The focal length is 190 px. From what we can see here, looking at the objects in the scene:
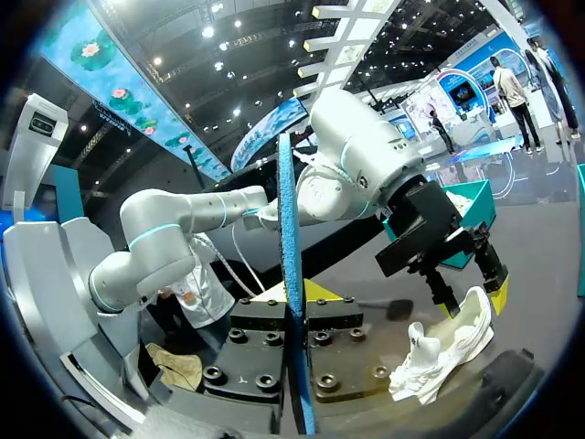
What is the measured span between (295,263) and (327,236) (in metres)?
2.723

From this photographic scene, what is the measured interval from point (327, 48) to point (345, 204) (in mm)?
7101

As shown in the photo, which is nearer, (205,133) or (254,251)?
(254,251)

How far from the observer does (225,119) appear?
19.334 ft

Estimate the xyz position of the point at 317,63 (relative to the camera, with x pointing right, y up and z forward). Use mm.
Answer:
(732, 5188, 5381)

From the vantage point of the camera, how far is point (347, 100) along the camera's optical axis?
0.793 feet

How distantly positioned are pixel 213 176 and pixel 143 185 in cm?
286.2

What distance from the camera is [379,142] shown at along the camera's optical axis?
0.658ft

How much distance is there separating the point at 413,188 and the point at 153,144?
710.9 centimetres

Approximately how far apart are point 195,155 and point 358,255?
6.913 meters

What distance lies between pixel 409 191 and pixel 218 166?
7240mm

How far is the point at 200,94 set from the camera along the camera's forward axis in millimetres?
4509

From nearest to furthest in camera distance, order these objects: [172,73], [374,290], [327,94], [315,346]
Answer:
[315,346]
[327,94]
[374,290]
[172,73]

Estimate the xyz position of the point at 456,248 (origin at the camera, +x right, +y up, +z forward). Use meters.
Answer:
(0.167, -0.039, 0.149)

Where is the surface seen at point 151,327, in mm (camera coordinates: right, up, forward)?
(-2399, -1934, 2063)

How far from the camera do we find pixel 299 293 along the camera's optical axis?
9.3cm

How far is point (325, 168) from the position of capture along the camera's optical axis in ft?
1.023

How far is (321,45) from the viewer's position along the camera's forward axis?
14.997 feet

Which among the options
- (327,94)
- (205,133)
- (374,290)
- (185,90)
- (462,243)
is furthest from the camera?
(205,133)

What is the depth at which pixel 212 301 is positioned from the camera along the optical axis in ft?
3.484

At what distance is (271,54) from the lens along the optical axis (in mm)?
4389

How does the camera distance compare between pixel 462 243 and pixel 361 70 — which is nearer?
pixel 462 243

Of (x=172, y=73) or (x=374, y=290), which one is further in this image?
(x=172, y=73)
